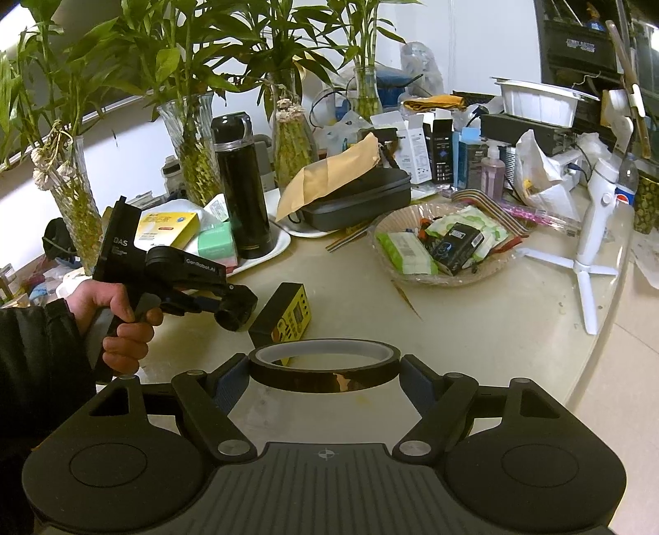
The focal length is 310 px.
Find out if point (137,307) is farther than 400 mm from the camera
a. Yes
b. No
b
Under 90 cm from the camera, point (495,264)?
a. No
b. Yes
b
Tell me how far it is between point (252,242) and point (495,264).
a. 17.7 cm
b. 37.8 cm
b
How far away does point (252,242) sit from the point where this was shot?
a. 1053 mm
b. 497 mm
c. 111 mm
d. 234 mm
b
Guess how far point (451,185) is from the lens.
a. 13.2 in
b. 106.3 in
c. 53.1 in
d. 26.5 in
d
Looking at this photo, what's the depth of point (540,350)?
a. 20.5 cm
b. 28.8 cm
b
